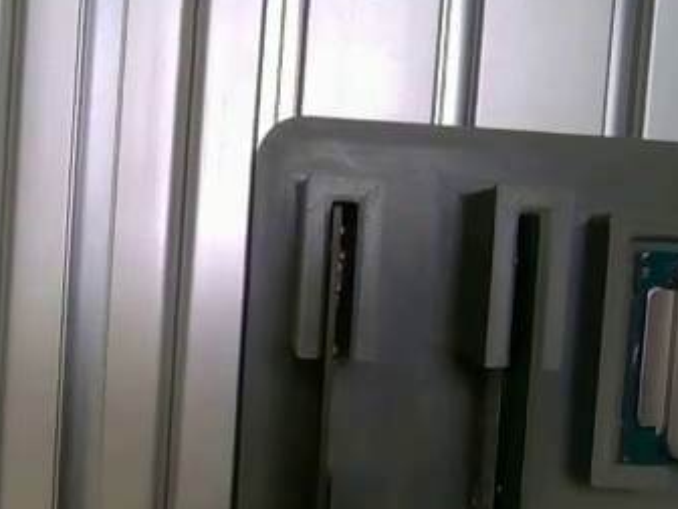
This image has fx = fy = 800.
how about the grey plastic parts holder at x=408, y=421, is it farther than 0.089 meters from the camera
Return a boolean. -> True
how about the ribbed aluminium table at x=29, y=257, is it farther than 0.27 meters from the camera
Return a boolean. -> False
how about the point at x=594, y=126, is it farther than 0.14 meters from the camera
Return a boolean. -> True
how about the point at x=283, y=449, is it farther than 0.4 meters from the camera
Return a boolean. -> False
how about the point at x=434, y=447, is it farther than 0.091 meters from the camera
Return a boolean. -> True
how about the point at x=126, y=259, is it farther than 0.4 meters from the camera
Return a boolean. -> False
